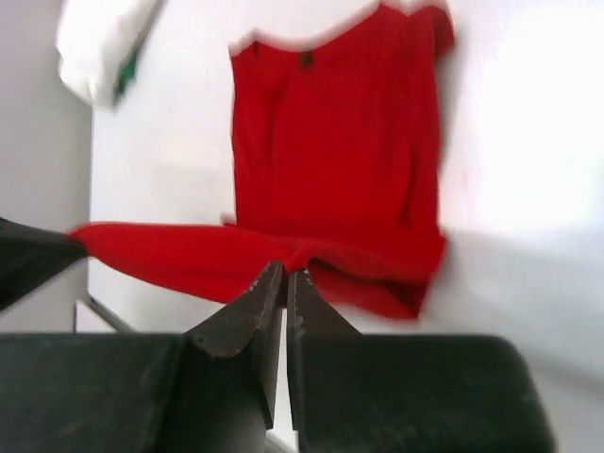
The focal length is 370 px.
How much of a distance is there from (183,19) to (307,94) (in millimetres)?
255

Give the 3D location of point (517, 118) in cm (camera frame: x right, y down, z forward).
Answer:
(14.0, -7.4, 23.9)

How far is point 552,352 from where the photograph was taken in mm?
232

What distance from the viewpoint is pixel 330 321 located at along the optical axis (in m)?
0.089

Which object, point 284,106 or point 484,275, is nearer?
point 484,275

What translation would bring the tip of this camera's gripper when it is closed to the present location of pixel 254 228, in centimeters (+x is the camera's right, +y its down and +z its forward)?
(-4.4, -2.0, 24.3)

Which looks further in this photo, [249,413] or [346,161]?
[346,161]

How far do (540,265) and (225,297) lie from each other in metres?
0.199

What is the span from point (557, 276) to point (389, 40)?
8.10 inches

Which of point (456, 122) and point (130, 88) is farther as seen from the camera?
point (130, 88)

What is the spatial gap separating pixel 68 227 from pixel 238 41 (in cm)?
51.2

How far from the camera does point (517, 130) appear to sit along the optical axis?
239mm

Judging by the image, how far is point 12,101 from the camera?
60.5 centimetres

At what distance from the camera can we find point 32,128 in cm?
63.0

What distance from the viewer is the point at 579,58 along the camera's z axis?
8.52 inches

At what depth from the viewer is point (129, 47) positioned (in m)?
0.540

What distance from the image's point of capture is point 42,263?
1.007ft

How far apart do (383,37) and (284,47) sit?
114 mm

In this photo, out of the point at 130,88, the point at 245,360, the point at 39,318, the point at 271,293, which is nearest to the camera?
the point at 245,360

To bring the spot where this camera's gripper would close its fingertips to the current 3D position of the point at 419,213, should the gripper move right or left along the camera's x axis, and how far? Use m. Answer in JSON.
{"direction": "right", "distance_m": 0.095}

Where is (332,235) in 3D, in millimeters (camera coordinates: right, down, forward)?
(26, 3, 319)

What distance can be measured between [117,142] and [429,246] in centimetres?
55.5

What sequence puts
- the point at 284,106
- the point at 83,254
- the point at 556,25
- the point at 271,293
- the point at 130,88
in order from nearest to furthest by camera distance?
the point at 271,293, the point at 556,25, the point at 83,254, the point at 284,106, the point at 130,88

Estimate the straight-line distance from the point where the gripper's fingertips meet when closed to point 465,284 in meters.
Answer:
0.171

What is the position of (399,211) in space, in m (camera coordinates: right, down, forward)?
(0.075, -0.016, 0.286)

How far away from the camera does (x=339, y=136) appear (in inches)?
12.57

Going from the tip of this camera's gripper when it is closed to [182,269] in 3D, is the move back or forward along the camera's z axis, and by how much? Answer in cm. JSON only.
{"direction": "forward", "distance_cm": 7.9}
